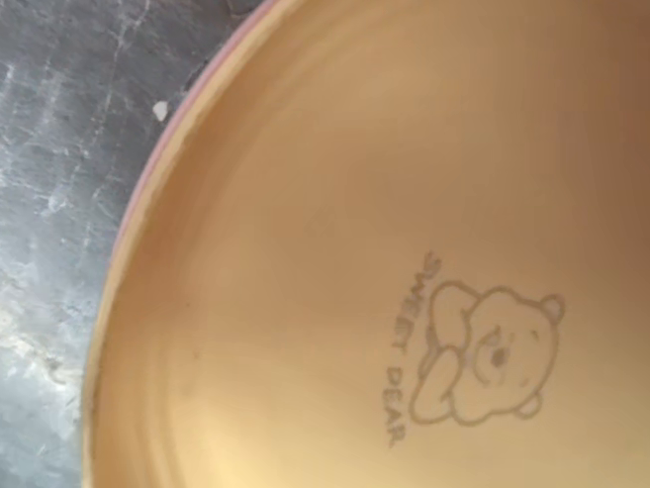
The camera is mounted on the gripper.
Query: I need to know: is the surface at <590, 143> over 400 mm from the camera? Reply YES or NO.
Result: NO.
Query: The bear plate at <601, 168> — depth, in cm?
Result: 18.0 cm.
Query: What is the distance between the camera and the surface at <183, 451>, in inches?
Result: 6.0 in.
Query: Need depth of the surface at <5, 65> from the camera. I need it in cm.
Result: 16.4 cm.
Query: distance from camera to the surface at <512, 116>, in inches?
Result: 6.5 in.
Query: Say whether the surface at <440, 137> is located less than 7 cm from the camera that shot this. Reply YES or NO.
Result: NO.
